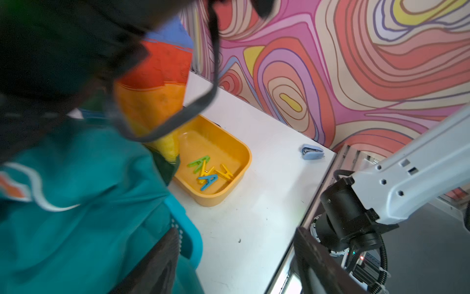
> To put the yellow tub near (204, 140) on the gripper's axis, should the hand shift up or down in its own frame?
down
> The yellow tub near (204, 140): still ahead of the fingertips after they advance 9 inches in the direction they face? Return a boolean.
true
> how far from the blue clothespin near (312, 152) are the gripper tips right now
16.7 inches
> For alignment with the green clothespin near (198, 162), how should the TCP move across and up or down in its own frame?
left 3.9 inches, then down 5.7 inches
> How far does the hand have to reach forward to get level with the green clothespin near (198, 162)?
11.8 inches
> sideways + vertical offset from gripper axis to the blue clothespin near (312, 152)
right 8.4 inches, then down 5.4 inches
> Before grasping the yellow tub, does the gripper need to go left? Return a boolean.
true
